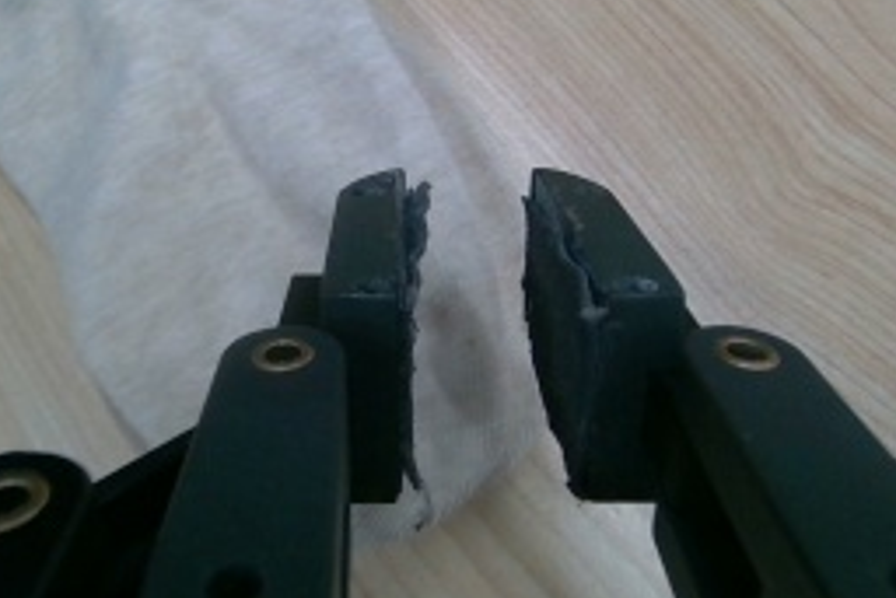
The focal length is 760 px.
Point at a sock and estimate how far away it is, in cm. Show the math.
Location: (176, 127)
Endpoints: (56, 265), (432, 77)
Apparent size = √((432 − 56)² + (265 − 77)²) = 420 px
True size ≈ 8.9 cm
Distance = focal length × true size ÷ apparent size = 760 × 8.9 ÷ 420 = 16.1 cm
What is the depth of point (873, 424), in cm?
13.0
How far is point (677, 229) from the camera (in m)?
0.149
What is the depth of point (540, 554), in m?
0.127
